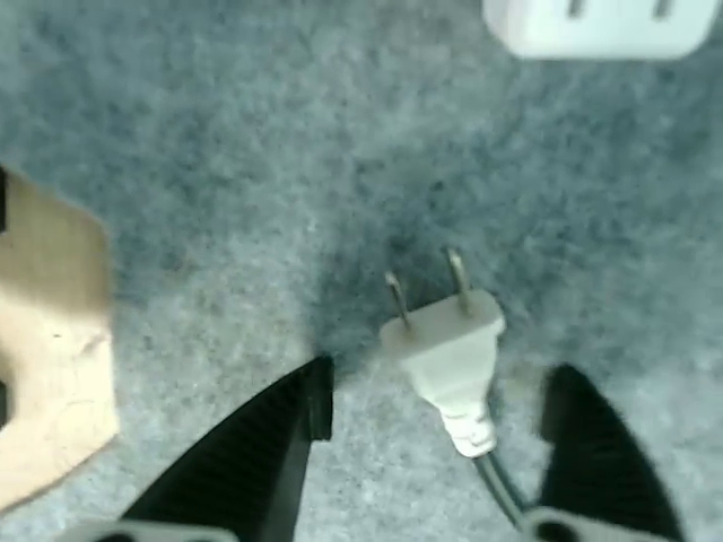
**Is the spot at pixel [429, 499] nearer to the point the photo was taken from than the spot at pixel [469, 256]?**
No.

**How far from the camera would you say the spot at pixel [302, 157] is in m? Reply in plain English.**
The camera is 0.095 m from the spot at pixel [302, 157].

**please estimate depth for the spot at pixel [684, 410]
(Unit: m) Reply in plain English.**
Roughly 0.122 m from the viewpoint.

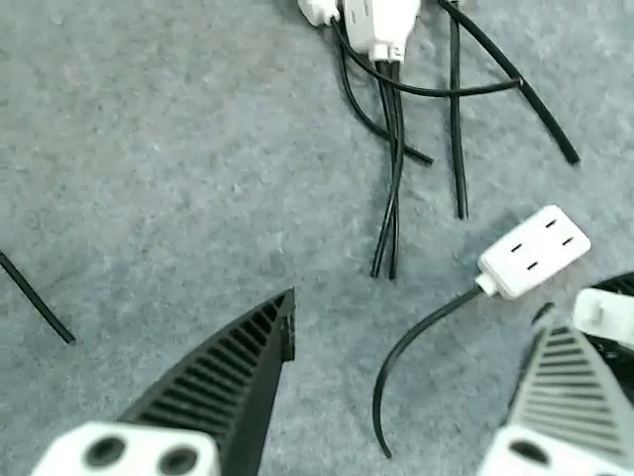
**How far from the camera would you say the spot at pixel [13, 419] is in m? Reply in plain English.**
The camera is 0.279 m from the spot at pixel [13, 419].

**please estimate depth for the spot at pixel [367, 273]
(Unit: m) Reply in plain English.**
Roughly 0.257 m from the viewpoint.

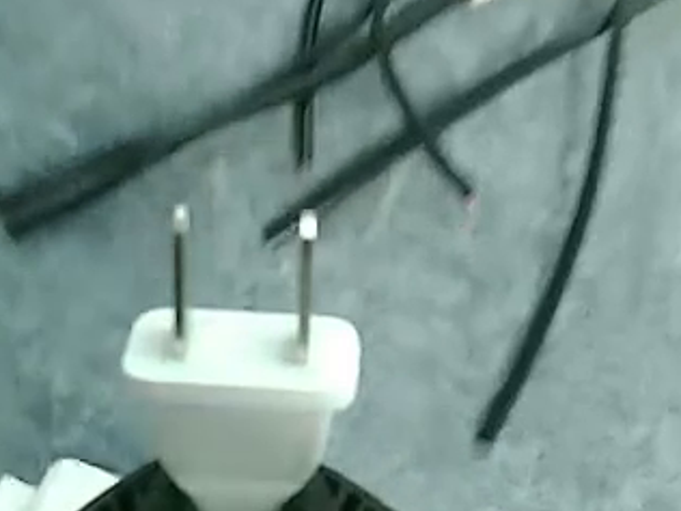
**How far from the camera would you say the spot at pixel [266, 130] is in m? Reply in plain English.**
The camera is 0.238 m from the spot at pixel [266, 130].

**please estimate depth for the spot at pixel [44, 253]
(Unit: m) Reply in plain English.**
Roughly 0.223 m from the viewpoint.

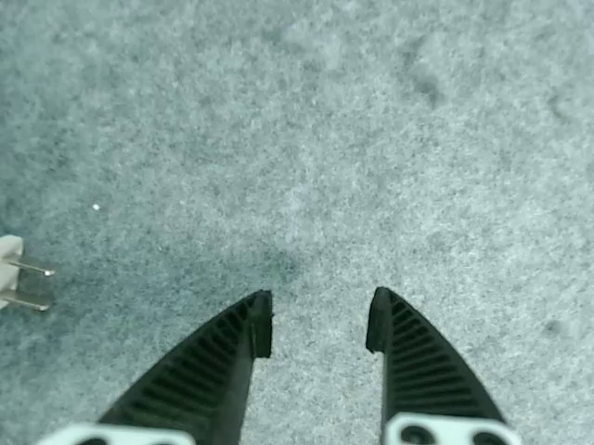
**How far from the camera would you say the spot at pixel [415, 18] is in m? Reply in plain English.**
The camera is 0.142 m from the spot at pixel [415, 18].

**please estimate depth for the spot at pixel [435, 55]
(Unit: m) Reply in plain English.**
Roughly 0.145 m from the viewpoint.

